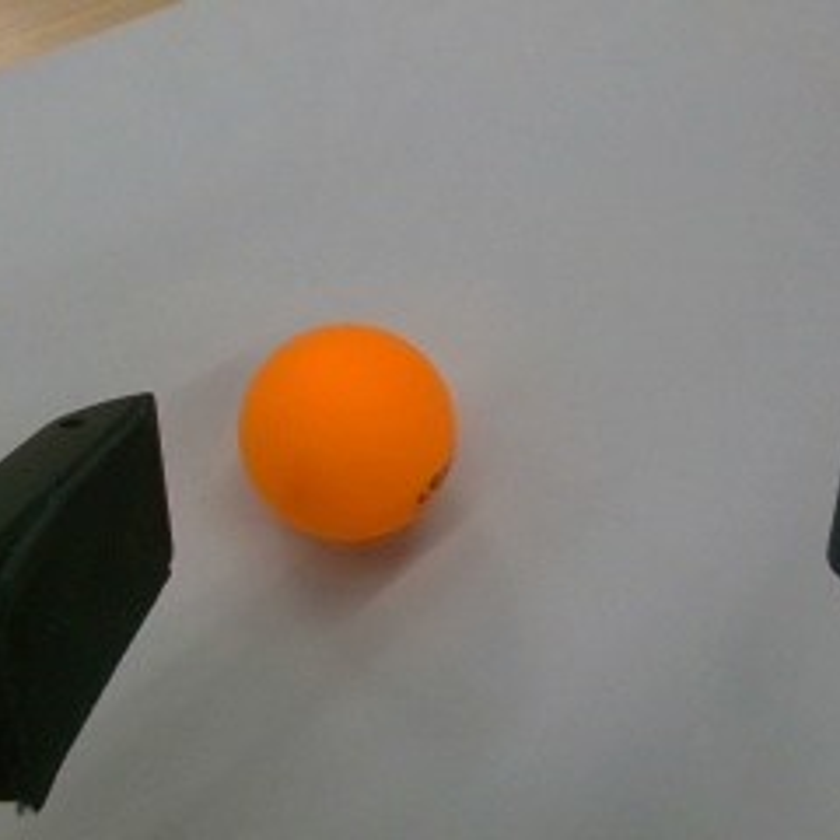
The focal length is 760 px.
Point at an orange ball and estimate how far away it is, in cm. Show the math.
Position in the image: (344, 414)
Edge pixels: (271, 355), (422, 506)
Apparent span = √((422 - 271)² + (506 - 355)²) = 214 px
True span ≈ 3.8 cm
Depth = focal length × true span / apparent span = 760 × 3.8 / 214 = 13.5 cm
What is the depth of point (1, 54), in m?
0.24
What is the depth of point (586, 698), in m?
0.15
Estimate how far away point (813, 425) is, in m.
0.19
